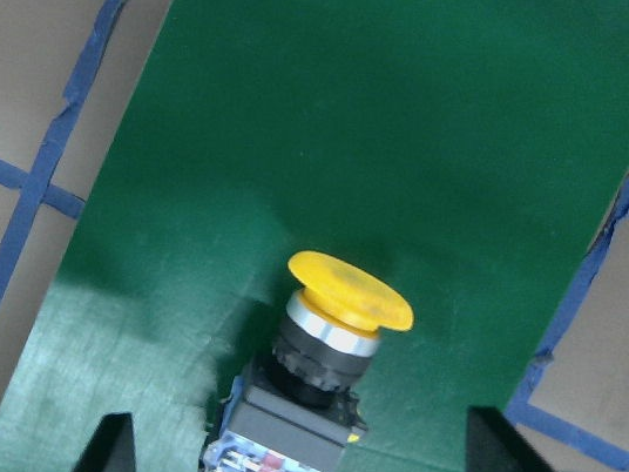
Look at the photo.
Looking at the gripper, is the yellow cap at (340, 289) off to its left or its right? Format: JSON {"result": "right"}
